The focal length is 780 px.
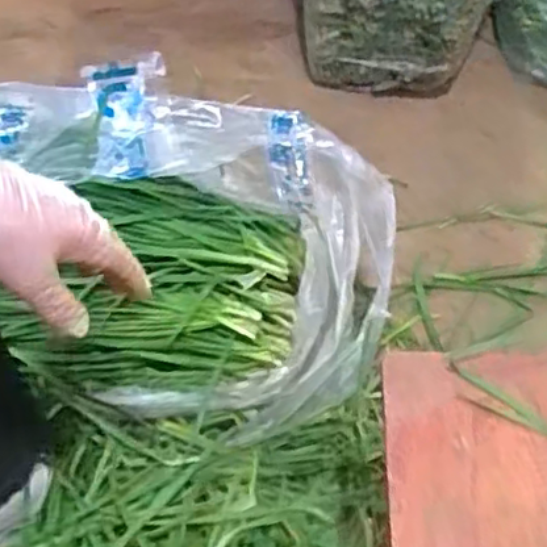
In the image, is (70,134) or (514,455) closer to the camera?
(514,455)

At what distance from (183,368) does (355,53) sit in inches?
25.86

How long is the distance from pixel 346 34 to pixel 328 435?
659 millimetres

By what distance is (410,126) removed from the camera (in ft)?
4.441

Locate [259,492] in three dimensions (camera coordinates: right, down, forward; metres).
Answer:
(-0.011, 0.215, 0.814)

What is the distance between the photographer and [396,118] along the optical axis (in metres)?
1.362

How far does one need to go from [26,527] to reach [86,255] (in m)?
0.391

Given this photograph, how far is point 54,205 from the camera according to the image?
0.486 meters

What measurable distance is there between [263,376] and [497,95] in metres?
0.808

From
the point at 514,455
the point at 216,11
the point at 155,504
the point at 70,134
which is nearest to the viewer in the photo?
the point at 514,455

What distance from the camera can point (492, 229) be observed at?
119.1cm

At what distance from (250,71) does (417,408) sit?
0.982 meters

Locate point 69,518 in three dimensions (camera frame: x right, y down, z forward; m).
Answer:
(-0.185, 0.222, 0.771)

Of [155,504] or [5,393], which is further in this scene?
[155,504]

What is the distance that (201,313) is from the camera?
874mm

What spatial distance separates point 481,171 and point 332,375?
22.19 inches

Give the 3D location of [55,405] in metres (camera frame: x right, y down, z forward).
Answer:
(-0.210, 0.126, 0.808)

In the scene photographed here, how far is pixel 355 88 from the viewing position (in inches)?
53.73

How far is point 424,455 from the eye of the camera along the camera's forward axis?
0.565m

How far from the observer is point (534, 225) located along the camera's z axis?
3.955 ft

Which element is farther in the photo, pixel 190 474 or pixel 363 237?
pixel 363 237

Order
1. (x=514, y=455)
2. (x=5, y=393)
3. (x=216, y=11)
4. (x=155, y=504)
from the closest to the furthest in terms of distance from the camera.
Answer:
1. (x=514, y=455)
2. (x=5, y=393)
3. (x=155, y=504)
4. (x=216, y=11)

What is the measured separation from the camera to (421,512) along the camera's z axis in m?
0.541
